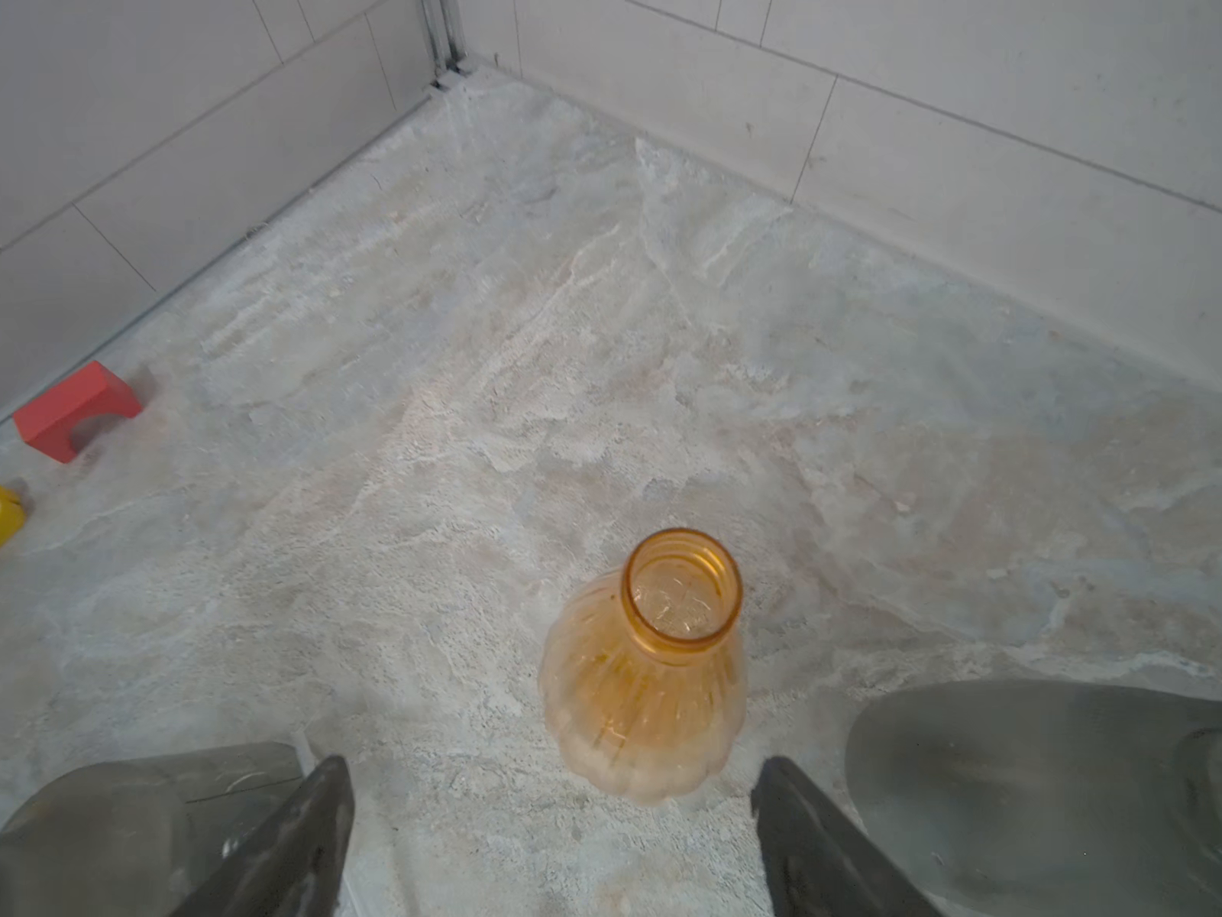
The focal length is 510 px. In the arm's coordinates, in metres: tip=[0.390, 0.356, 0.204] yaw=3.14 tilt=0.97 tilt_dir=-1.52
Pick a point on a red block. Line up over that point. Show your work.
Red block: at (89, 393)
Where the gripper would land: (587, 788)
Error right in the picture ≈ -0.336 m
Error up in the picture ≈ 0.221 m
Picture right, in the arm's axes = (cos(yaw), sin(yaw)) = (cos(3.14), sin(3.14)) = (-1.000, 0.002)
Picture up, in the arm's axes = (-sin(yaw), cos(yaw)) = (-0.002, -1.000)
Move = error right · picture right + error up · picture up = -0.336 · (-1.000, 0.002) + 0.221 · (-0.002, -1.000) = (0.336, -0.222) m
Target = tip + move = (0.390, 0.356) + (0.336, -0.222) = (0.726, 0.134) m
Length of the move = √(0.336² + (-0.222)²) = 0.403 m
Already lined up (within 0.02 m)? 0.403 ≥ 0.02, so no
